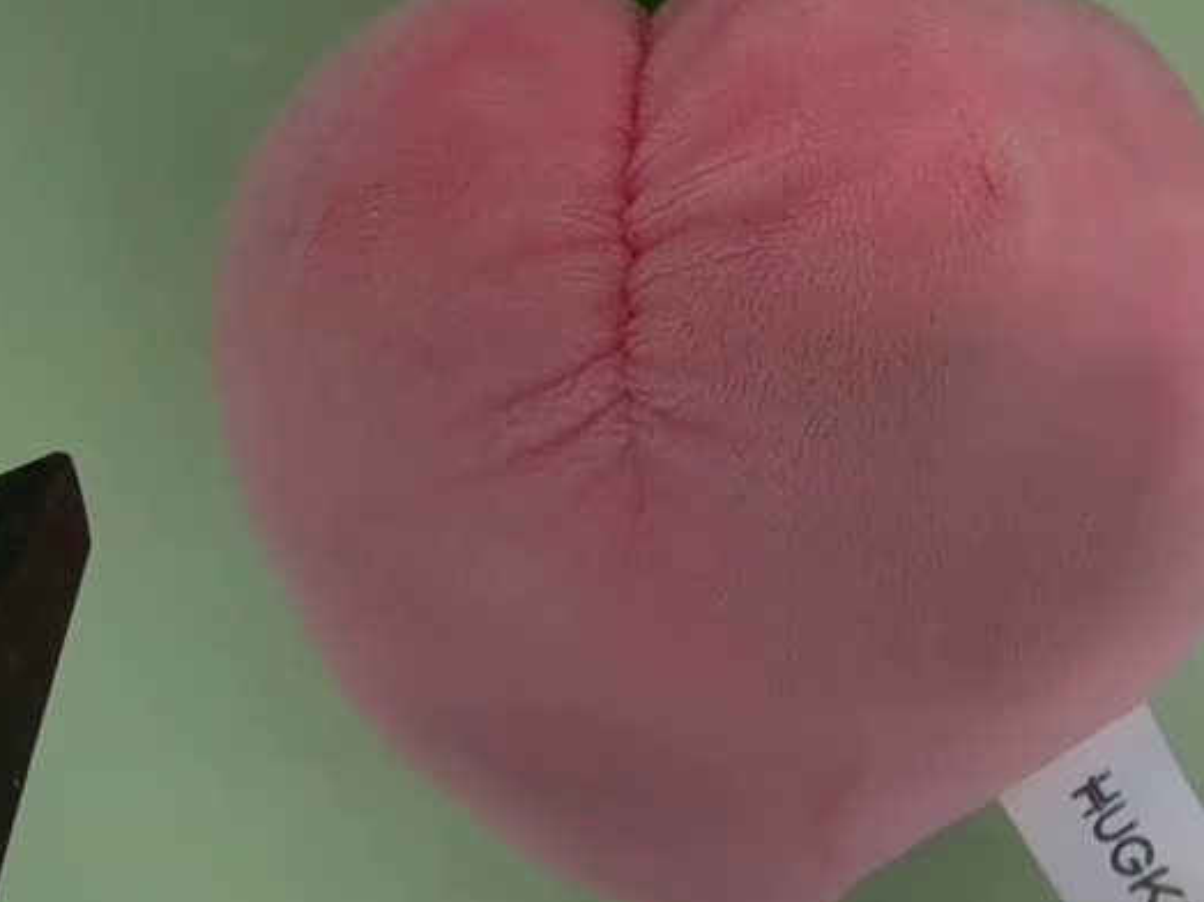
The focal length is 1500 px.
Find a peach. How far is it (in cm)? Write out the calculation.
Pixel: (737, 433)
Edge pixels: (325, 660), (1175, 76)
Span in the image = √((1175 − 325)² + (660 − 76)²) = 1031 px
Real span ≈ 11.2 cm
Distance from the camera = focal length × real span ÷ span in the image = 1500 × 11.2 ÷ 1031 = 16.3 cm
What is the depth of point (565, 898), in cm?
25.2
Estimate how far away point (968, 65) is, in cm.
14.2
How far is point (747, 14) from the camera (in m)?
0.147
